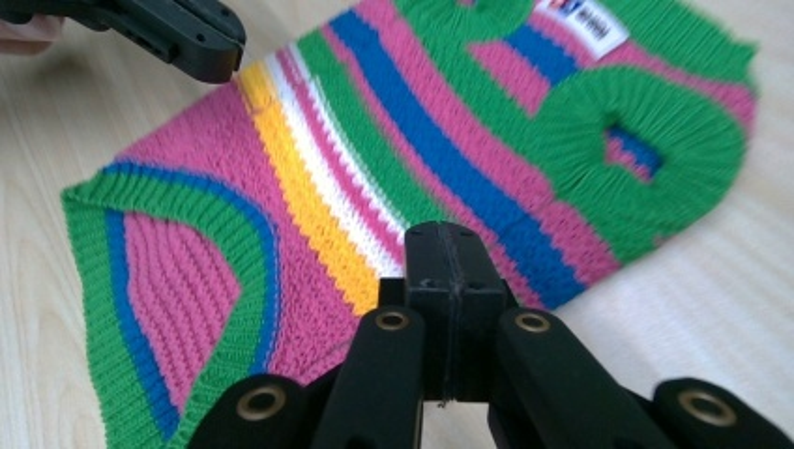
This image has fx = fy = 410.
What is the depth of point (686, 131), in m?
0.139
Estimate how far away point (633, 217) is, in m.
0.132
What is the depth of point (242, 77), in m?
0.190
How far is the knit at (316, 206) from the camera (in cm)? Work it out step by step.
Physical size ≈ 27.5 cm
Opposite edges: (84, 293), (747, 47)
Apparent size = √((747 - 84)² + (293 - 47)²) = 707 px
Depth = focal length × physical size / apparent size = 410 × 27.5 / 707 = 15.9 cm
